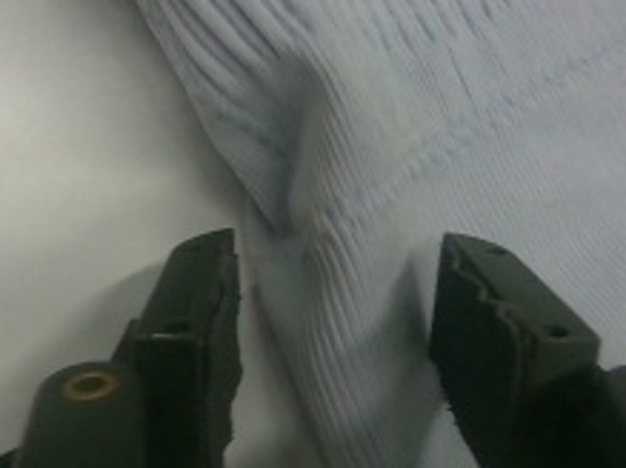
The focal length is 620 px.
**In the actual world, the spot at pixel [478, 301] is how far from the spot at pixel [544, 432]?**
Roughly 19 millimeters.

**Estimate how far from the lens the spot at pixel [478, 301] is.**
Roughly 84 millimeters.

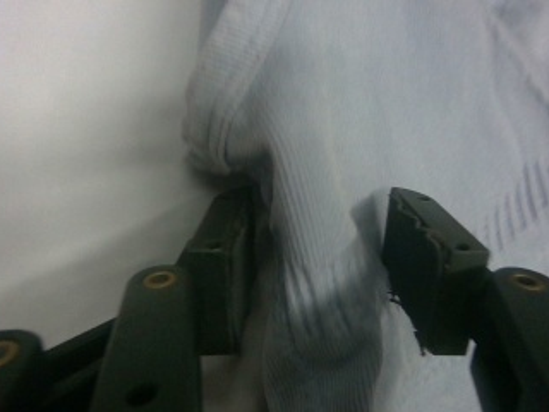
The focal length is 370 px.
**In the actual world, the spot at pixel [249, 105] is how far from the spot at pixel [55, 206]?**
Roughly 61 millimeters.

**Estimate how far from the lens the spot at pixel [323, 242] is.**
Roughly 90 millimeters.

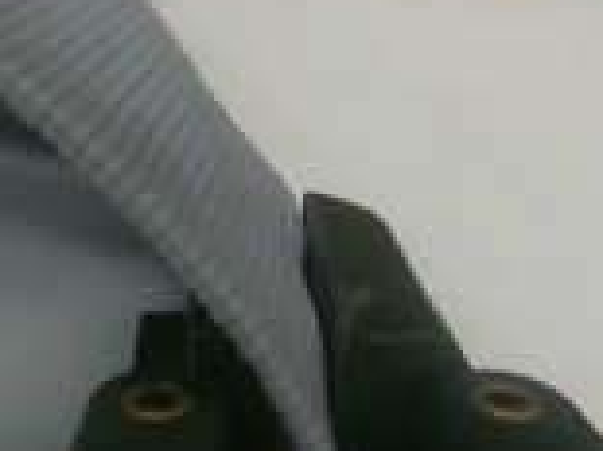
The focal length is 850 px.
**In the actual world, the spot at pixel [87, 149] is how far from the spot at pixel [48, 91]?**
Roughly 7 millimeters.

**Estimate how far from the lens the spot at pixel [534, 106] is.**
Roughly 289 millimeters.

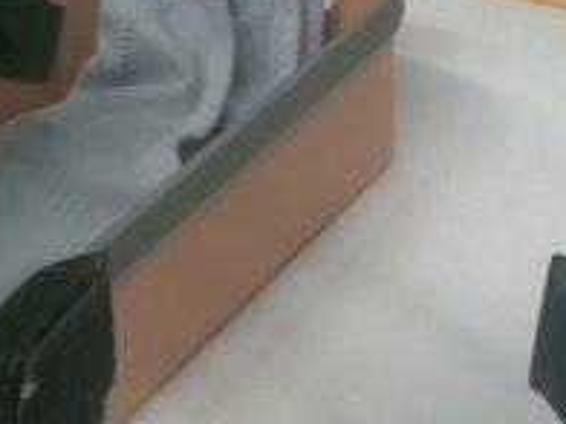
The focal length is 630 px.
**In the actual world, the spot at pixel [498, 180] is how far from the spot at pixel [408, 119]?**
Roughly 59 millimeters.

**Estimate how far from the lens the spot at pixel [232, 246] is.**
Roughly 233 millimeters.

